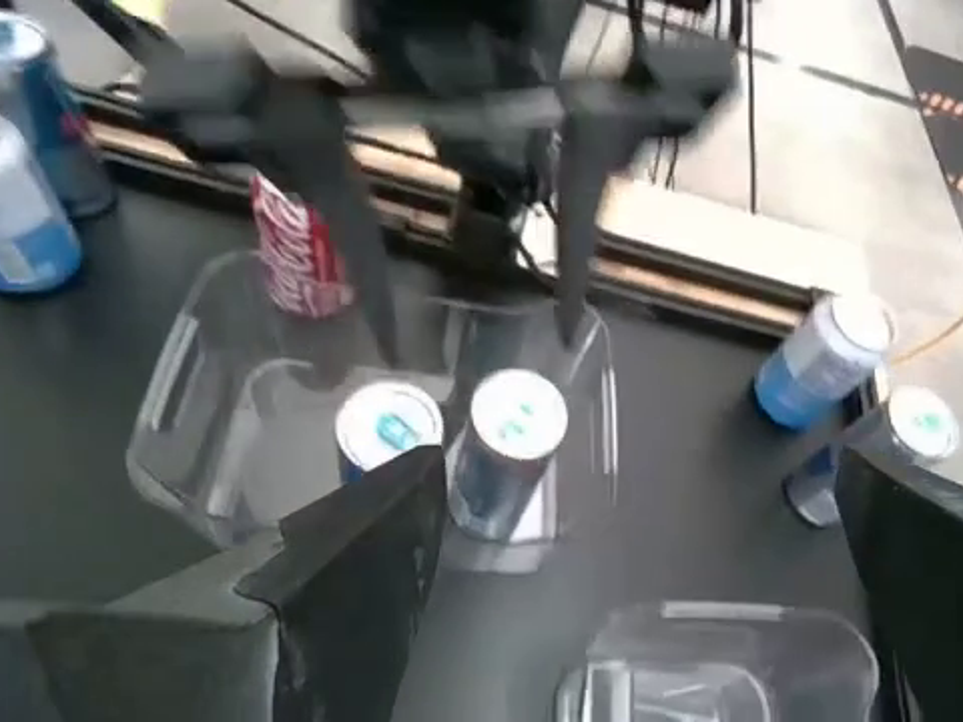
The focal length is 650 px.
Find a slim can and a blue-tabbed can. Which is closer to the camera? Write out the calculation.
Slim can: at (825, 359), depth ~ 49.2 cm
Blue-tabbed can: at (390, 422), depth ~ 32.7 cm
Compare the depths: 32.7 < 49.2
Answer: blue-tabbed can
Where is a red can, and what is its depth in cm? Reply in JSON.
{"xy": [309, 289], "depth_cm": 44.6}
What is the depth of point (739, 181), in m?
2.13
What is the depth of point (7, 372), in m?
0.42
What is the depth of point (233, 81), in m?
0.18
